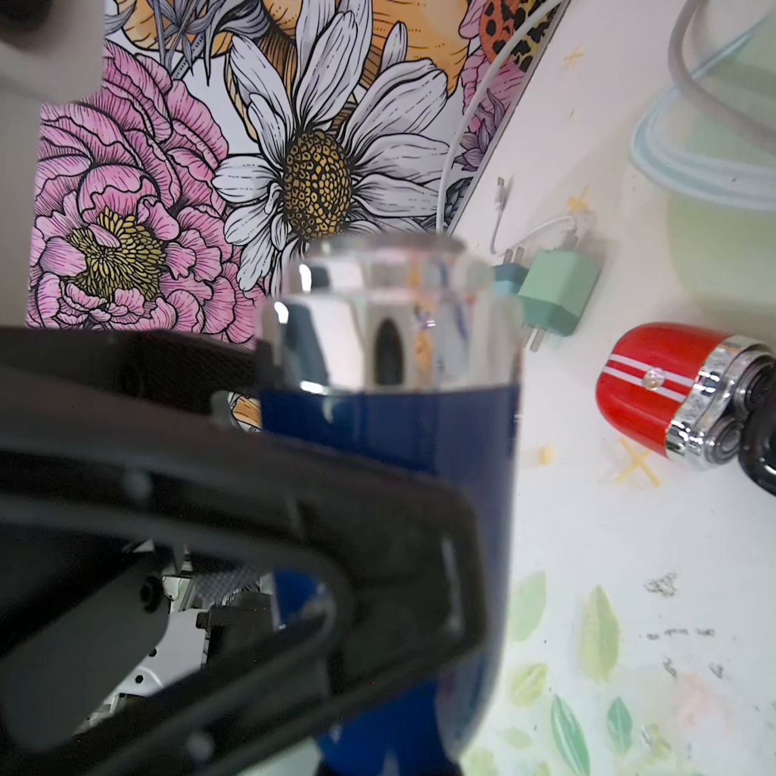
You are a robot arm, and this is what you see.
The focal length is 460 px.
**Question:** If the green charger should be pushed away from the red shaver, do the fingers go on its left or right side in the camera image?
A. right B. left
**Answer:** A

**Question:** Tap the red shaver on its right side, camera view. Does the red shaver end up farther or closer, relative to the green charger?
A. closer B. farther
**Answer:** A

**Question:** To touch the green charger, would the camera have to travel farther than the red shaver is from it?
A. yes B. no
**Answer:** A

